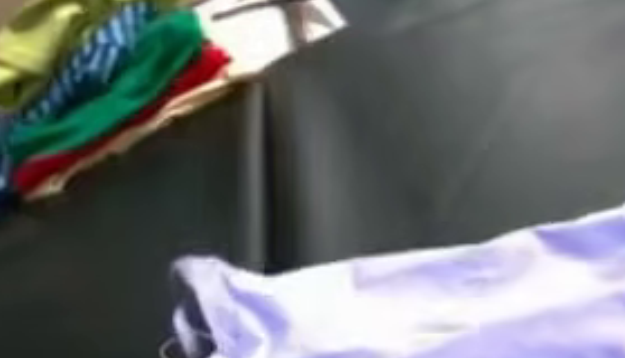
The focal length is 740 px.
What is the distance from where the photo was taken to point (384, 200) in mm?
399

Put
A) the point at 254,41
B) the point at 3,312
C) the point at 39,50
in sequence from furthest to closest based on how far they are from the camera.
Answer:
the point at 254,41, the point at 39,50, the point at 3,312

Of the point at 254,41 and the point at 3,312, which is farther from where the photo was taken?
the point at 254,41

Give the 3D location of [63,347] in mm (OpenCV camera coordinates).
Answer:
(-145, 98, 408)

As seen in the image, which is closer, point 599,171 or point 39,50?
point 599,171

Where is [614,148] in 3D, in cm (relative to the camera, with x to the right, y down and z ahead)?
(13.3, -1.3, 35.7)

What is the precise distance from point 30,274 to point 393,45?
31.3 cm

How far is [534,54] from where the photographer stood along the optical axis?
460mm

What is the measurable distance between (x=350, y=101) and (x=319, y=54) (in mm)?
108

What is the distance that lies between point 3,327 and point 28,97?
0.942 ft

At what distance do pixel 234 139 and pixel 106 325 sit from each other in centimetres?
18.9

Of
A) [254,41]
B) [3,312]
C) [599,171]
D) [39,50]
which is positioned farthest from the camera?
[254,41]

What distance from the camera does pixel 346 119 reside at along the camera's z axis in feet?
1.627

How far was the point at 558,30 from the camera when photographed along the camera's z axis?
0.472 metres

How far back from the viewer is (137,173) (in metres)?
0.576

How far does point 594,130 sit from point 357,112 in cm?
16.1

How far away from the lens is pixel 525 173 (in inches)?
14.49

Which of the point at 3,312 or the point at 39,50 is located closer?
the point at 3,312

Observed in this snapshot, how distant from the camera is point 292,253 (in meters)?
0.393

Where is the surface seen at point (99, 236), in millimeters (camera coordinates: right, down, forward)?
(-154, 41, 513)

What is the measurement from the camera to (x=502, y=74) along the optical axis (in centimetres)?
45.5

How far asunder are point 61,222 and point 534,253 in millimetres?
394

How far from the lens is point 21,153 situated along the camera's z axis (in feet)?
2.053
